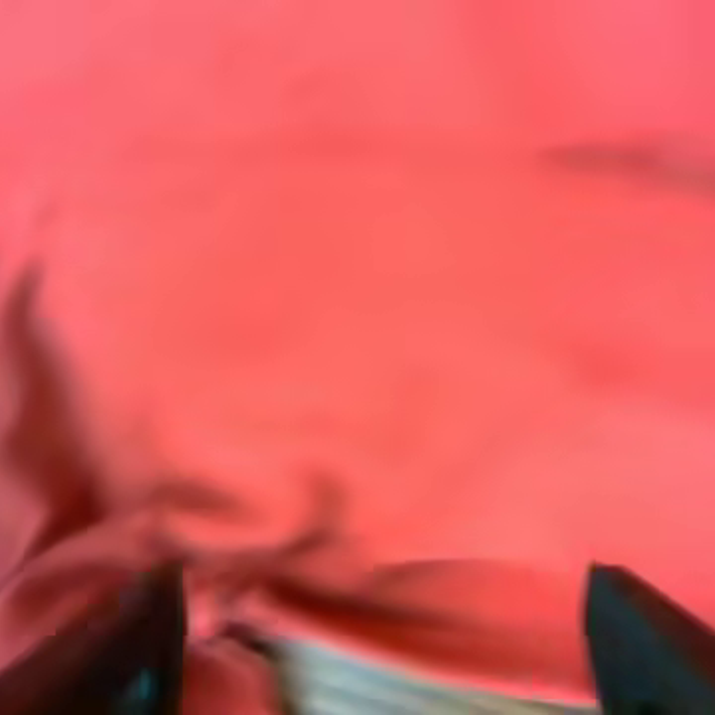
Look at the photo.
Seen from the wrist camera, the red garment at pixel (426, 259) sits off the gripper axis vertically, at 2.6 centimeters up.
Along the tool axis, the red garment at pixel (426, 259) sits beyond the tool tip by 8.5 centimeters.
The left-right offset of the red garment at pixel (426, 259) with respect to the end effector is 0.6 centimeters to the right.
